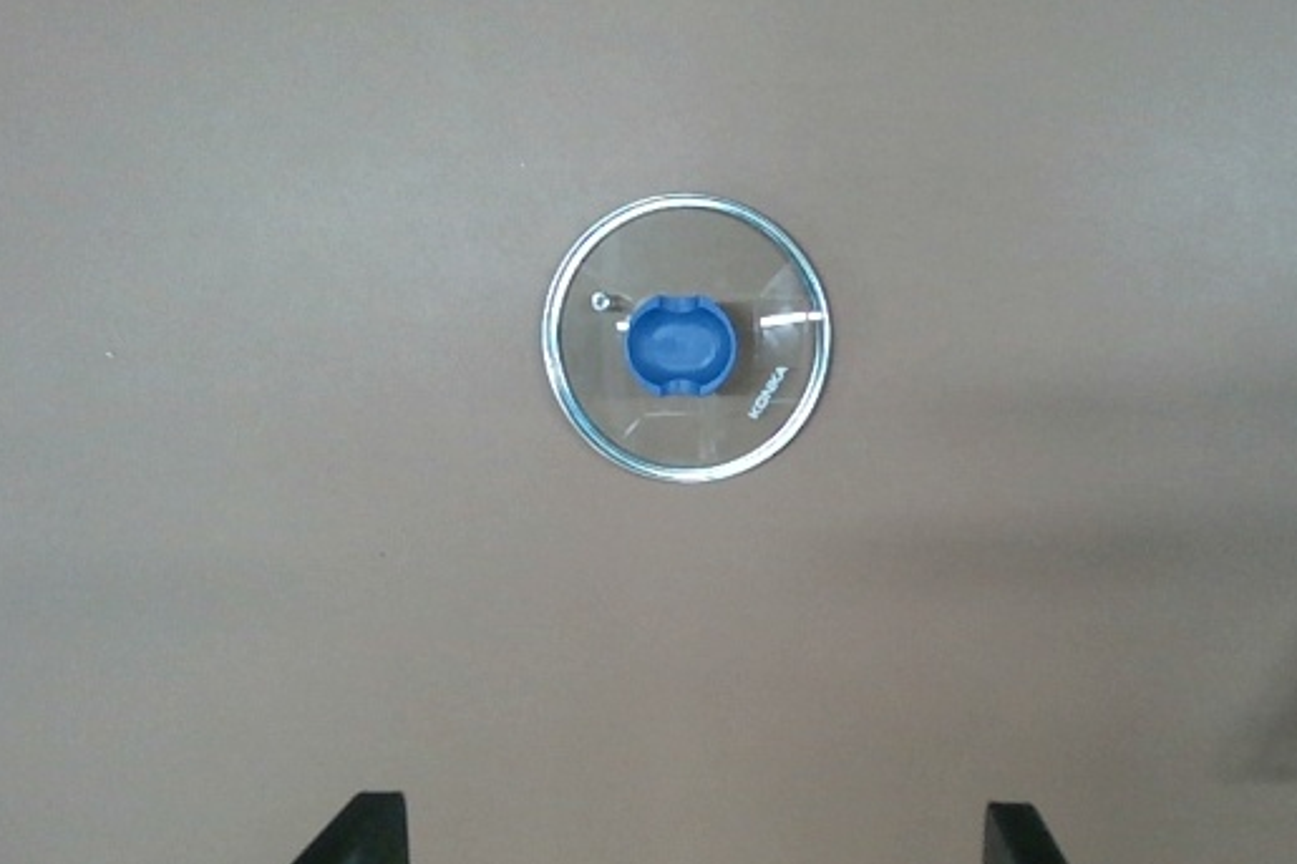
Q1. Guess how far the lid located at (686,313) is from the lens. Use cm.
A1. 54.3

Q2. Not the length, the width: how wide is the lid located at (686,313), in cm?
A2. 17.3

